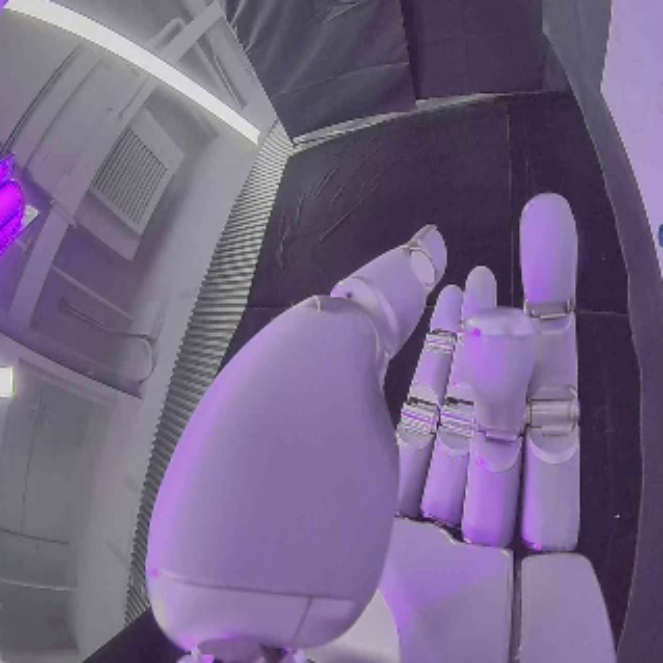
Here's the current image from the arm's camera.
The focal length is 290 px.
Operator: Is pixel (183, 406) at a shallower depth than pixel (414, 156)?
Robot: Nope.
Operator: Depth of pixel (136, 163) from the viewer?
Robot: Roughly 1514 millimeters.
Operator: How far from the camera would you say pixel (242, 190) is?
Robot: Roughly 1641 millimeters from the viewpoint.
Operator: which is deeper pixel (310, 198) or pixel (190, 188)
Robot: Looks like pixel (190, 188).
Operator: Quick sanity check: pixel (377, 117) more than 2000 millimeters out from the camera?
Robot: Nope.
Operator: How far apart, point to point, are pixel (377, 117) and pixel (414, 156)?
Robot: Somewhere around 341 millimeters.
